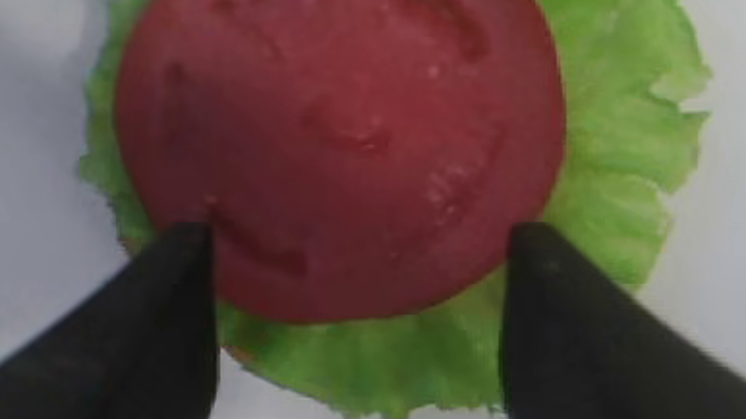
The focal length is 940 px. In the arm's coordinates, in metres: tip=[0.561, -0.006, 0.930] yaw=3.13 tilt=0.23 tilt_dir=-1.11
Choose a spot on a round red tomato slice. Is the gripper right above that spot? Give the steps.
Round red tomato slice: pixel (343, 91)
Where the gripper would land: (391, 228)
Error right in the image ≈ -0.009 m
Error up in the image ≈ 0.026 m
Image right, in the arm's axes = (cos(yaw), sin(yaw)) = (cos(3.13), sin(3.13)) = (-1.000, 0.012)
Image up, in the arm's axes = (-sin(yaw), cos(yaw)) = (-0.012, -1.000)
Move = error right × image right + error up × image up = -0.009 × (-1.000, 0.012) + 0.026 × (-0.012, -1.000) = (0.009, -0.026) m
Goal = tip + move = (0.561, -0.006) + (0.009, -0.026) = (0.570, -0.032) m
Distance to move = √(0.009² + (-0.026)²) = 0.028 m
Lined up (within 0.02 m)? 0.028 ≥ 0.02, so no
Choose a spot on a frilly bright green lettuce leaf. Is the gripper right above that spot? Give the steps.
Frilly bright green lettuce leaf: pixel (631, 56)
Where the gripper would land: (391, 228)
Error right in the image ≈ 0.045 m
Error up in the image ≈ 0.030 m
Image right, in the arm's axes = (cos(yaw), sin(yaw)) = (cos(3.13), sin(3.13)) = (-1.000, 0.012)
Image up, in the arm's axes = (-sin(yaw), cos(yaw)) = (-0.012, -1.000)
Move = error right × image right + error up × image up = 0.045 × (-1.000, 0.012) + 0.030 × (-0.012, -1.000) = (-0.045, -0.029) m
Goal = tip + move = (0.561, -0.006) + (-0.045, -0.029) = (0.516, -0.035) m
Distance to move = √((-0.045)² + (-0.029)²) = 0.054 m
Lined up (within 0.02 m)? 0.054 ≥ 0.02, so no
